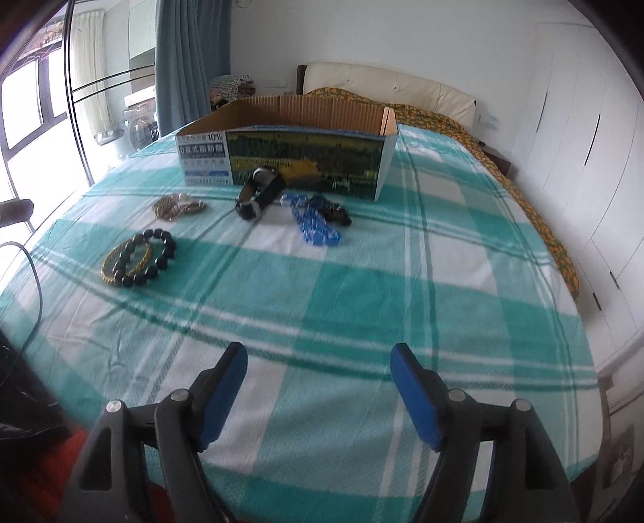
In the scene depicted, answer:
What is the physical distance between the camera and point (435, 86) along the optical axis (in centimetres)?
155.7

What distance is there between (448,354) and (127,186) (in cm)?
51.5

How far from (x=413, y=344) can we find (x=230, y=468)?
0.14 m

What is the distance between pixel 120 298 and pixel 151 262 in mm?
48

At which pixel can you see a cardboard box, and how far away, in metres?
(306, 109), 0.367 metres

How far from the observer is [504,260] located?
0.751 ft

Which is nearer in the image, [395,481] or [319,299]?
[395,481]

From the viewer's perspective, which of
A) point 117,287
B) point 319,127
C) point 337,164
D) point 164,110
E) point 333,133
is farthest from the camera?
point 164,110

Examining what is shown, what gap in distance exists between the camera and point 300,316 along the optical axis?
0.574 feet

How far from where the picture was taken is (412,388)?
0.08 metres

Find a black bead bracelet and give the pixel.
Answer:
(161, 246)

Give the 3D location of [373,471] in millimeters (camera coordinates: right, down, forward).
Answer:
(31, 109, 105)

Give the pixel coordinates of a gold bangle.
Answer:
[106, 273]

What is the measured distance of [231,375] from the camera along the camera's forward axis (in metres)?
0.09

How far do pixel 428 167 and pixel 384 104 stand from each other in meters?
1.93

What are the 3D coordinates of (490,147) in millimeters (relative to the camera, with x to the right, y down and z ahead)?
(1883, -1430, 1917)

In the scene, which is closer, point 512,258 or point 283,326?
point 283,326

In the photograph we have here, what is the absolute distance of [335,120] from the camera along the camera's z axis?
1.231 feet

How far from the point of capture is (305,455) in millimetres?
112

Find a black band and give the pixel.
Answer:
[260,193]

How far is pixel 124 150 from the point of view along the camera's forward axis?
184.8 cm
